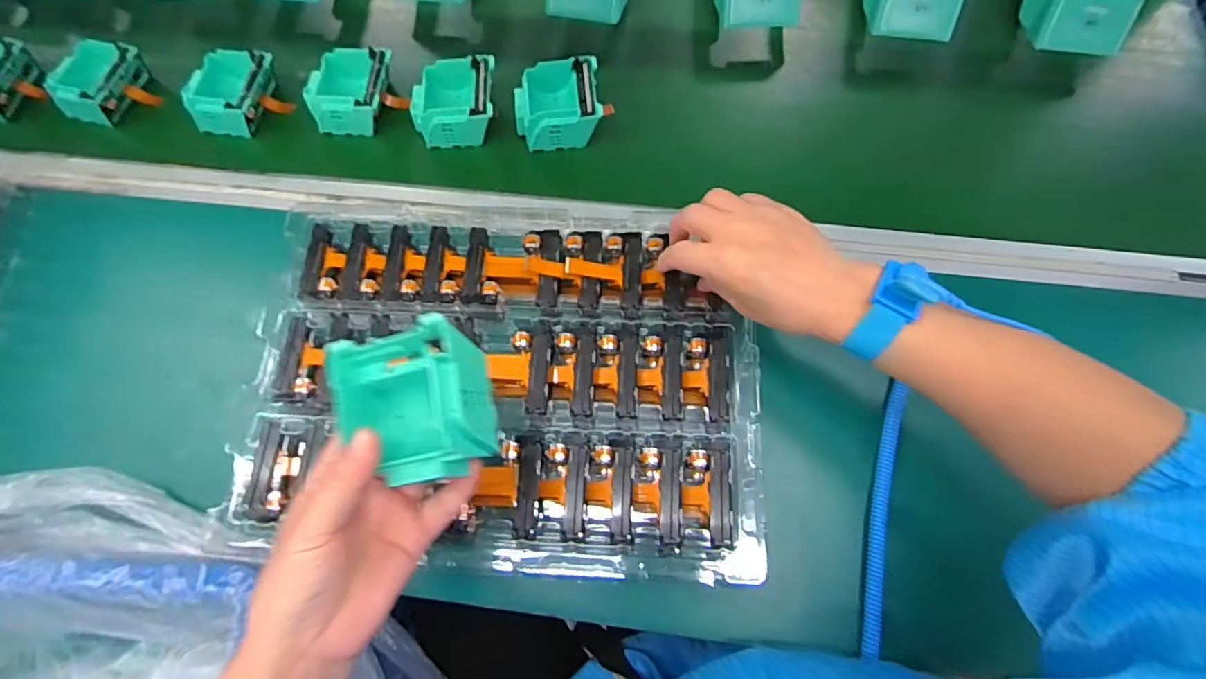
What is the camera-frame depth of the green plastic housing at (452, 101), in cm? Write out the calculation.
Edge pixels: (452, 58), (452, 148)
Real span across the view ~ 8.7 cm
Span in pixels = 148 - 58 = 90 px
Focal length ~ 540 px
Distance from the camera = focal length * real span / span in pixels = 540 * 8.7 / 90 = 52.2 cm
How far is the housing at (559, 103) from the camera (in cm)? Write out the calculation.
Edge pixels: (558, 60), (558, 149)
Real span across the view ~ 8.6 cm
Span in pixels = 149 - 60 = 89 px
Distance from the camera = focal length * real span / span in pixels = 540 * 8.6 / 89 = 52.2 cm
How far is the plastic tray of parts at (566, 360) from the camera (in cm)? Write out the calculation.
Edge pixels: (233, 464), (761, 464)
Real span across the view ~ 40.2 cm
Span in pixels = 761 - 233 = 528 px
Distance from the camera = focal length * real span / span in pixels = 540 * 40.2 / 528 = 41.1 cm
